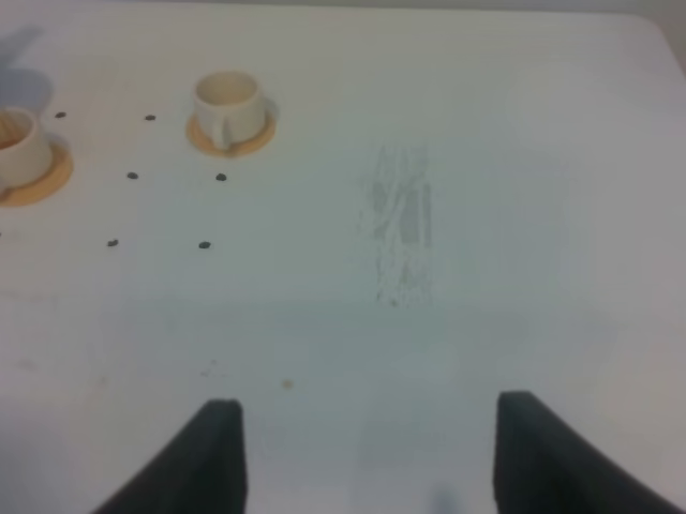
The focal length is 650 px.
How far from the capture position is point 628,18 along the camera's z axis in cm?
67.0

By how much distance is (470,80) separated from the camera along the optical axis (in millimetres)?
602

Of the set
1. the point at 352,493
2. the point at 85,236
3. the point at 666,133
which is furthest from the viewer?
the point at 666,133

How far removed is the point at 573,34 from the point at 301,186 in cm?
33.9

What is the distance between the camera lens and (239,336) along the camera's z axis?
416mm

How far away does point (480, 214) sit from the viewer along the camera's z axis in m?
0.49

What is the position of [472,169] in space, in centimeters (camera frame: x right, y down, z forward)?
(10.1, -7.1, 52.1)

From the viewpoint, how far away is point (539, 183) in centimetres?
51.1

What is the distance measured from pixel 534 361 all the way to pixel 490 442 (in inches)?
2.51

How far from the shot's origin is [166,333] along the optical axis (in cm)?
41.9

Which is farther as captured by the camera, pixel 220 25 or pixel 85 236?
pixel 220 25

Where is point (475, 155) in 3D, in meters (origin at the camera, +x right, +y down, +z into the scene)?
(0.106, -0.084, 0.533)

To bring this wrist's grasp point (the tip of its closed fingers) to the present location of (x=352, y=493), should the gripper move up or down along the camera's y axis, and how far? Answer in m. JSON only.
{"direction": "down", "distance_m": 0.095}

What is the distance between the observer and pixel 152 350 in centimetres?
41.0

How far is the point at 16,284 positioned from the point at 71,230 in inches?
2.17

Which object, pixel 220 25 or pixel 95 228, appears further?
pixel 220 25

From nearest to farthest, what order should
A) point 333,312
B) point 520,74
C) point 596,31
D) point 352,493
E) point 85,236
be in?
1. point 352,493
2. point 333,312
3. point 85,236
4. point 520,74
5. point 596,31

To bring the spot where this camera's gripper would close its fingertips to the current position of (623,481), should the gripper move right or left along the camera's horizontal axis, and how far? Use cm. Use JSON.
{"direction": "right", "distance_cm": 3.4}

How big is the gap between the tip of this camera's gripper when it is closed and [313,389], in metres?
0.28

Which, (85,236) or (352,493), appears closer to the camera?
(352,493)

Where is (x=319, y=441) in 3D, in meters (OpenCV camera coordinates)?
(-0.014, 0.103, 0.369)

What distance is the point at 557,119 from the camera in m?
0.56

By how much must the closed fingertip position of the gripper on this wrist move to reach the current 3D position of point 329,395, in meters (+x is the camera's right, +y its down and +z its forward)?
(-0.012, 0.052, 0.268)

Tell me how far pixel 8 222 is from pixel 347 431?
0.30 meters

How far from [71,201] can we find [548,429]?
46.9 cm

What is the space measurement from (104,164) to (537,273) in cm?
34.5

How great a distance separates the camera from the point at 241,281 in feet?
1.47
